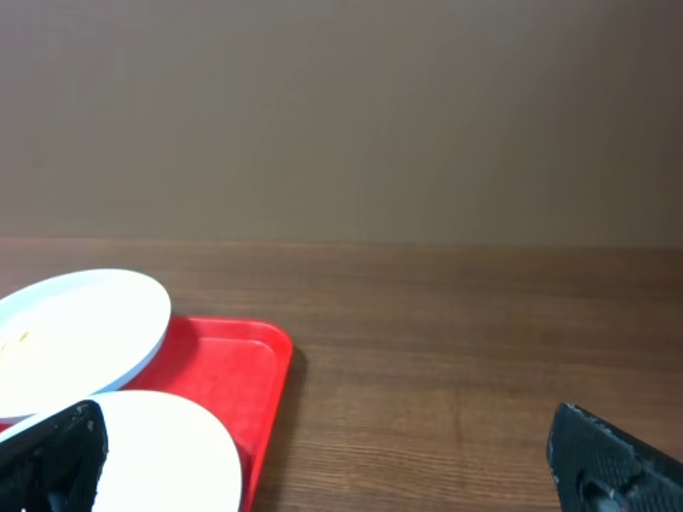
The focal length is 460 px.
What advance is still needed to bring the fingertips level with the tray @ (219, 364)?
Answer:
Around 9.7 in
What's the sideways correction so the jaws line up with the tray?
Answer:
Left 3.7 in
